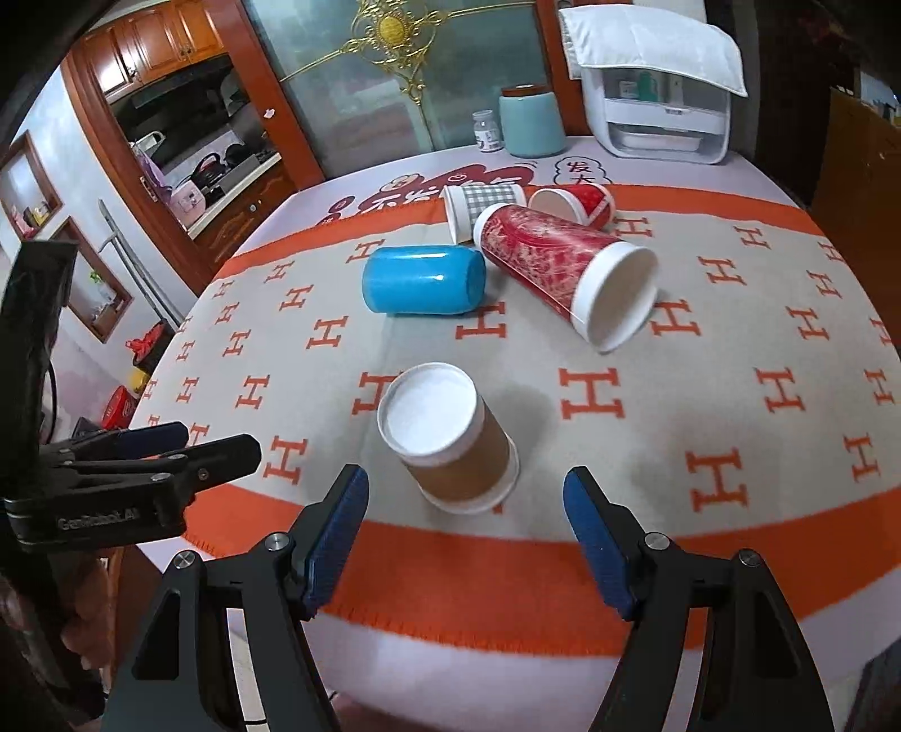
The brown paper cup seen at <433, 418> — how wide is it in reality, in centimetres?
5.5
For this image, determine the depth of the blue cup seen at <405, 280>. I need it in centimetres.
30.9
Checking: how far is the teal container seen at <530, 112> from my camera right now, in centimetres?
46.5
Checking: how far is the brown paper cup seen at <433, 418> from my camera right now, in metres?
0.181
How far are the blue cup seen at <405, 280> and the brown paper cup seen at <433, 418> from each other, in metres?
0.177
